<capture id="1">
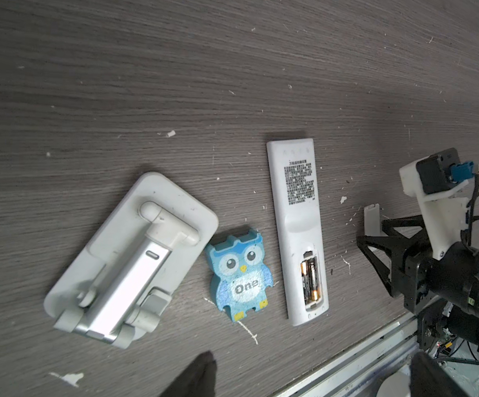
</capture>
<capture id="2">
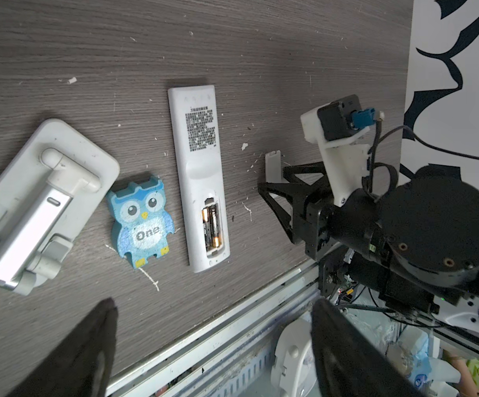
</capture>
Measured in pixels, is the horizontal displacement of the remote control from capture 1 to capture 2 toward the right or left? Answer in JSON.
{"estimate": "left"}
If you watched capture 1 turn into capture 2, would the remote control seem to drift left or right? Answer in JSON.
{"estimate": "left"}
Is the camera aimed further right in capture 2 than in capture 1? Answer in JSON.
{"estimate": "yes"}
